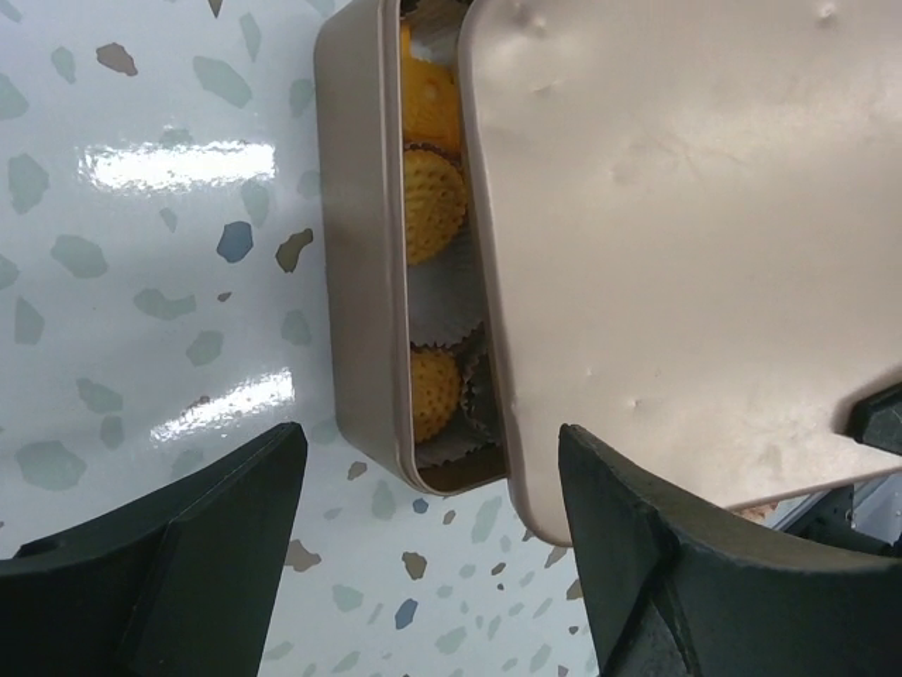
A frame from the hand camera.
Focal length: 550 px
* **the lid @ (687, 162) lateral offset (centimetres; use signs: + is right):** 8.0
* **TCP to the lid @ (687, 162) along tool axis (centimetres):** 7.6
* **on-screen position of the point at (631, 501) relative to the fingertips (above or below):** below
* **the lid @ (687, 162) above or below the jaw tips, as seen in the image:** above
